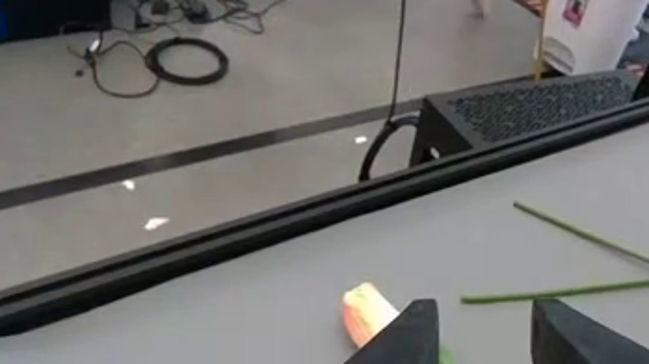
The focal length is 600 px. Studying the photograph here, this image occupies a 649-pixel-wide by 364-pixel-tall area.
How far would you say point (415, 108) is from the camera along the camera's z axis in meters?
2.17

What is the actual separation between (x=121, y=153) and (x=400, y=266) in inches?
60.78

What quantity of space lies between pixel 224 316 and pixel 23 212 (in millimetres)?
1408

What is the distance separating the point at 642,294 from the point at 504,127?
70.6cm

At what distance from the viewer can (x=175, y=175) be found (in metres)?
1.78

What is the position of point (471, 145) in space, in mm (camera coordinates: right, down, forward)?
(262, -64, 1051)

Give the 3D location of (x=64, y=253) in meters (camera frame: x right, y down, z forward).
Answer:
(-0.600, 0.173, 1.527)

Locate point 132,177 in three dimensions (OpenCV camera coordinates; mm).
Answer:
(-508, -7, 1757)

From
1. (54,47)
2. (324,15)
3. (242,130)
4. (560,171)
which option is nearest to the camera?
(560,171)

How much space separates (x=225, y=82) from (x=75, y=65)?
473 mm

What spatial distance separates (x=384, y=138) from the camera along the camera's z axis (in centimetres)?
155.9

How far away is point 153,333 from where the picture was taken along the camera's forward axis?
0.37 m

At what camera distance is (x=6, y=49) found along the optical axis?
7.191 ft

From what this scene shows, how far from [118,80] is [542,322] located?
7.114ft

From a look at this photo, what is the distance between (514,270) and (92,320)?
28.5 cm

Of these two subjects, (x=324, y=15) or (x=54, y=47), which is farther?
(x=324, y=15)

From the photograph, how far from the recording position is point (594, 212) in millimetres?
500

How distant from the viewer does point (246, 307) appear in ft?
1.27

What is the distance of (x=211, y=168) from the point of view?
182.2cm

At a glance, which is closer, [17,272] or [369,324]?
[369,324]

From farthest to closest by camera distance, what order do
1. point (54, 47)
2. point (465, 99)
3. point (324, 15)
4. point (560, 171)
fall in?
point (324, 15) > point (54, 47) > point (465, 99) > point (560, 171)

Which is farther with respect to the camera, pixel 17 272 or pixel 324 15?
pixel 324 15

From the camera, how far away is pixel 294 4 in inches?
106.43
